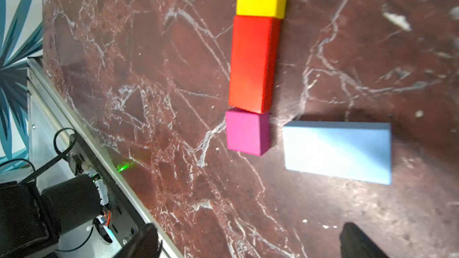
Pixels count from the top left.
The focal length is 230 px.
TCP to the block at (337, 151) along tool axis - 0.045 m.
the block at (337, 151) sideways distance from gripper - 0.051 m to the right.
